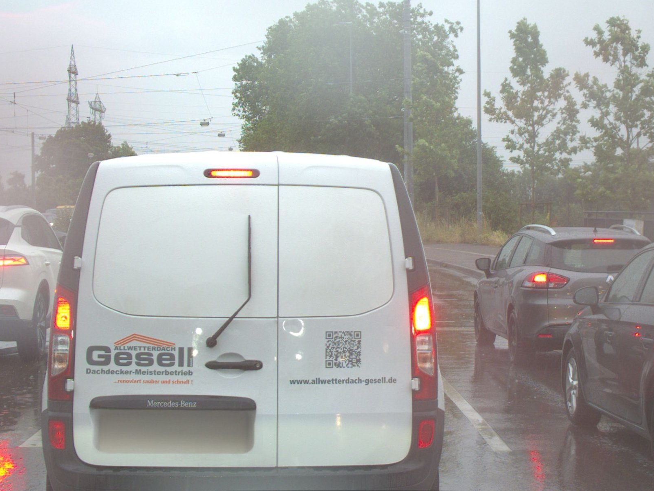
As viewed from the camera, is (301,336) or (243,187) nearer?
(301,336)

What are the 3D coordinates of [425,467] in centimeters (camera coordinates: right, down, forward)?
(41, 91, 579)

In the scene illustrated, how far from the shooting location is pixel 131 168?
231 inches

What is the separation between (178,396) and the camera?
5.75 meters

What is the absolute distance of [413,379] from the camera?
584cm

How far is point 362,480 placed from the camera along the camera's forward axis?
576 cm

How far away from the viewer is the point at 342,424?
5.75 metres

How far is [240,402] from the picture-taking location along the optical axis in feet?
18.9

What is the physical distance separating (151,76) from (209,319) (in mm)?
1021

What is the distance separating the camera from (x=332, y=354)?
19.0ft

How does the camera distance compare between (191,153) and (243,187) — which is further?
(243,187)

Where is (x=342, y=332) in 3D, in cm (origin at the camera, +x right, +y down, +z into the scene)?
(7, 36, 579)

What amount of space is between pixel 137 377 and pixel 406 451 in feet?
3.76

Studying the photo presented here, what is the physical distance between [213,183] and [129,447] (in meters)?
1.13

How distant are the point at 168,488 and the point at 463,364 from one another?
4.30 ft

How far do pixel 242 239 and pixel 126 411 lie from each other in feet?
2.75

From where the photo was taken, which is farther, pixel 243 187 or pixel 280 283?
pixel 243 187

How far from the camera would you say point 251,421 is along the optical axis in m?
5.77

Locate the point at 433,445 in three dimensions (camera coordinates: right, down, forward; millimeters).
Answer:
(440, 818, 5785)

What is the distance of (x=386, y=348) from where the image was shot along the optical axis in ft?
19.1

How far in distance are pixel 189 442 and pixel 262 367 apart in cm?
43
